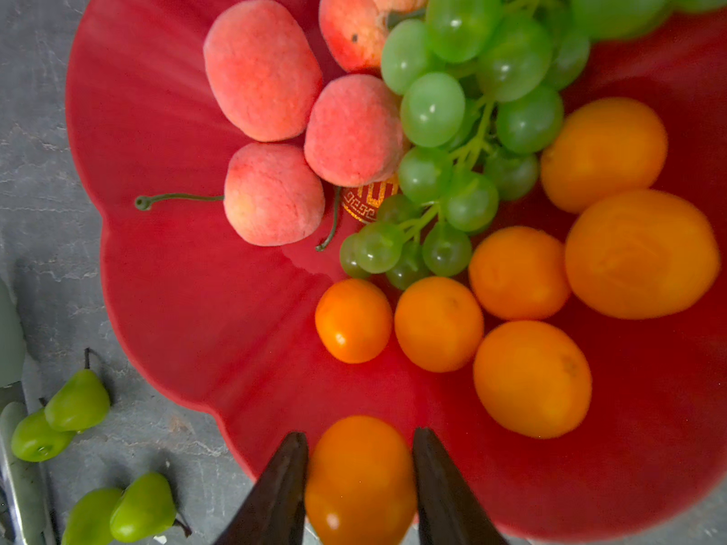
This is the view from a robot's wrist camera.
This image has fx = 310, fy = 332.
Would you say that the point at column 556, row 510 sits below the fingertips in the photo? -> yes
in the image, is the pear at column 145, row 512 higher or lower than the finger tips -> lower
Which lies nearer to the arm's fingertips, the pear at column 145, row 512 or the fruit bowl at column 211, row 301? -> fruit bowl
